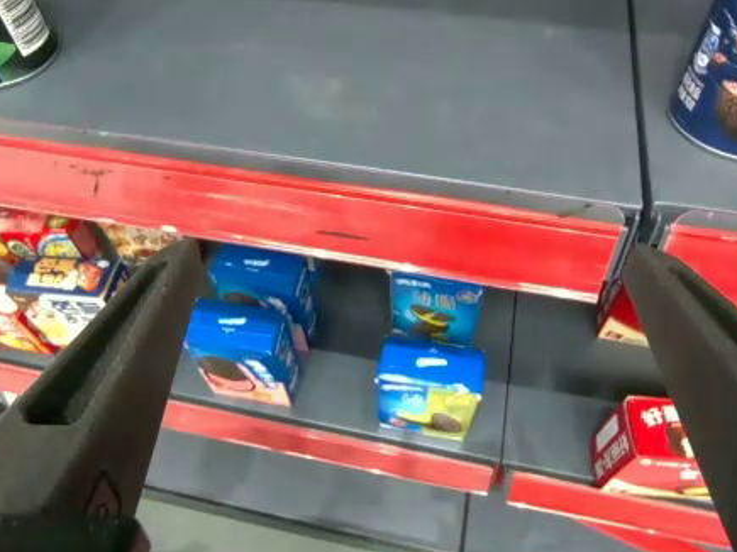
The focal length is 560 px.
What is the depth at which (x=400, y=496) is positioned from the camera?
2.943 feet

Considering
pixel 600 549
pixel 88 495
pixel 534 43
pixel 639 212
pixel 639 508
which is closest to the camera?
pixel 88 495

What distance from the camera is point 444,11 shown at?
1.084ft

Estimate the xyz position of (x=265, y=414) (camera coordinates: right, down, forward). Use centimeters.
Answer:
(-11.5, 15.3, 61.6)

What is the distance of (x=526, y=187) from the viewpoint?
0.248 metres

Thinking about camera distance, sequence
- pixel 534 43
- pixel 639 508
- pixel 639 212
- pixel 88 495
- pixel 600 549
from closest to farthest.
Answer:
pixel 88 495, pixel 639 212, pixel 534 43, pixel 639 508, pixel 600 549

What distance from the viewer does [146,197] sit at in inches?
11.32

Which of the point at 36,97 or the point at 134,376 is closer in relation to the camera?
the point at 134,376

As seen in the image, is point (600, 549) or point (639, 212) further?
point (600, 549)

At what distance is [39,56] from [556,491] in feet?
1.894

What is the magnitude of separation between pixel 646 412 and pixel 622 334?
157 millimetres

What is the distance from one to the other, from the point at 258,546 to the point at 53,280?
582mm

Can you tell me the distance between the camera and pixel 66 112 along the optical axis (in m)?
0.295

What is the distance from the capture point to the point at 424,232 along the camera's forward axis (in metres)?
0.259

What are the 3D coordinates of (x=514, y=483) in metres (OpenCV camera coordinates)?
(0.154, 0.220, 0.582)

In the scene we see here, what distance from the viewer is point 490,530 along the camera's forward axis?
0.854m

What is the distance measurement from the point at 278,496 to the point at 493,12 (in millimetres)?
814

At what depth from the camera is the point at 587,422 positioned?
588 millimetres

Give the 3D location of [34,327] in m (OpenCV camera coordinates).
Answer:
(-0.376, 0.058, 0.625)

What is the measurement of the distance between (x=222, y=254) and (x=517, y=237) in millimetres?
399

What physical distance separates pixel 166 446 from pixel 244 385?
47.8 centimetres

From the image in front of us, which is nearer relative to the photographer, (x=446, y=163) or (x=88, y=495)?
(x=88, y=495)

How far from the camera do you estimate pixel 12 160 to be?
294mm
